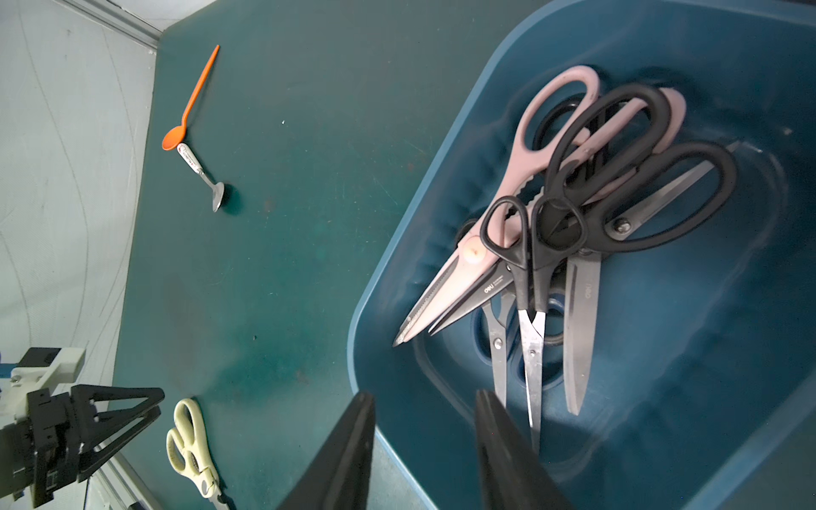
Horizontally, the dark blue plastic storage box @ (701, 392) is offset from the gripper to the right.
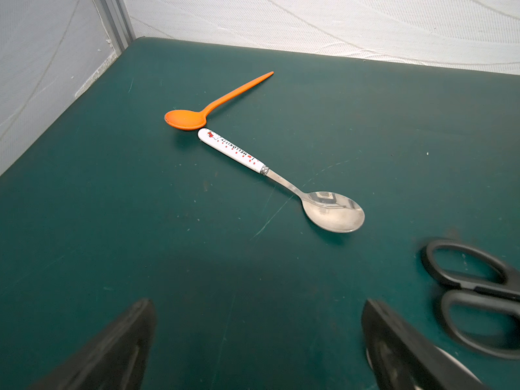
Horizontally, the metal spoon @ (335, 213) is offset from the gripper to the right.
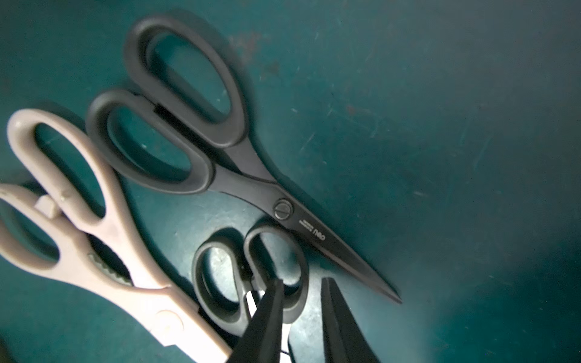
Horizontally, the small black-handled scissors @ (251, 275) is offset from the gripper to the left.
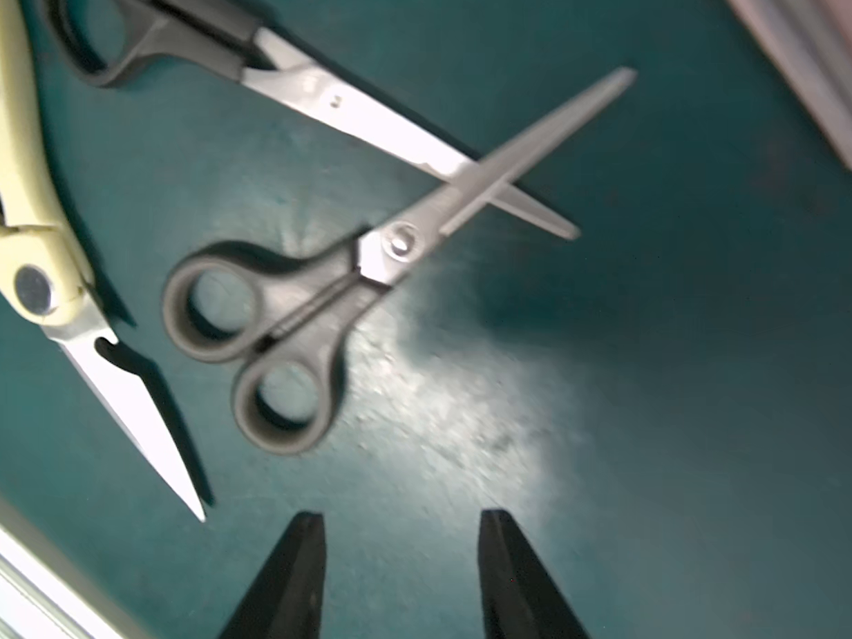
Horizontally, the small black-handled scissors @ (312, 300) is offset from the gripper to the left.
